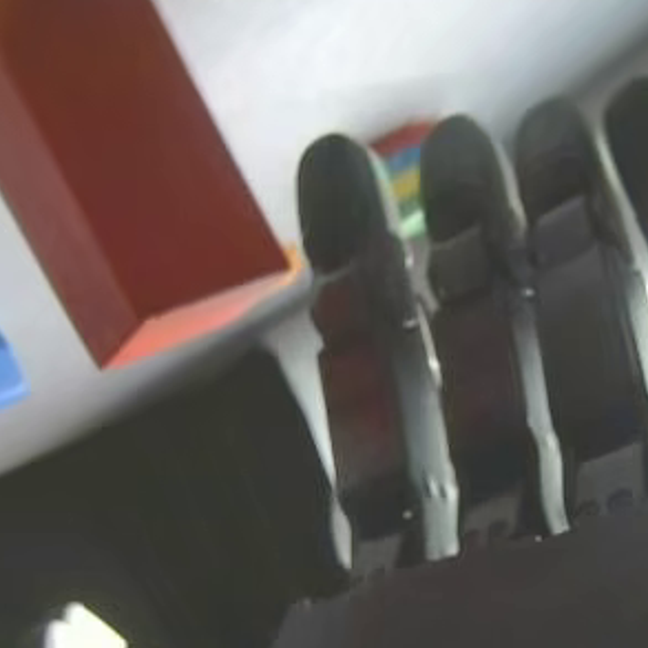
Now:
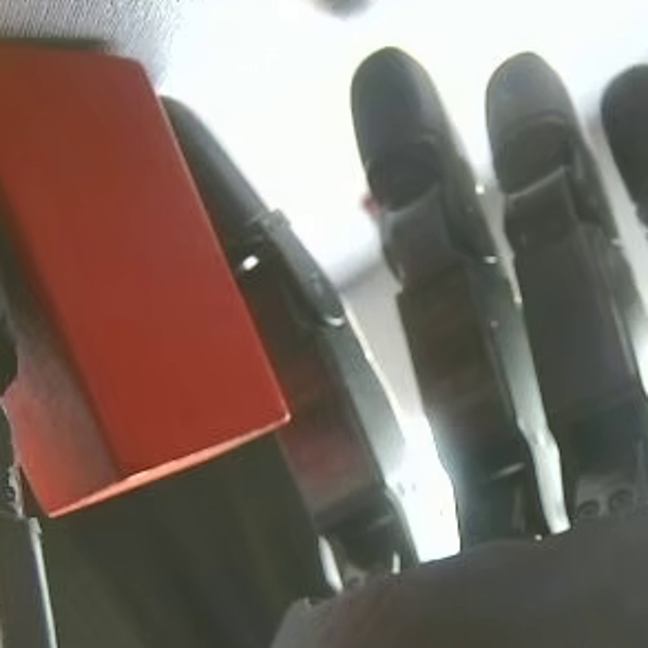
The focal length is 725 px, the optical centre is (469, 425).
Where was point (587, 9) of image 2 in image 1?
out of view
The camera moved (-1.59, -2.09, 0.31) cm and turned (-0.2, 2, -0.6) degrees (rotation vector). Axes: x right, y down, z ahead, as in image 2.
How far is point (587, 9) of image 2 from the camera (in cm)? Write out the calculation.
Match in image 1: out of view, so can't triangulate
Estimated depth ~ 18.8 cm
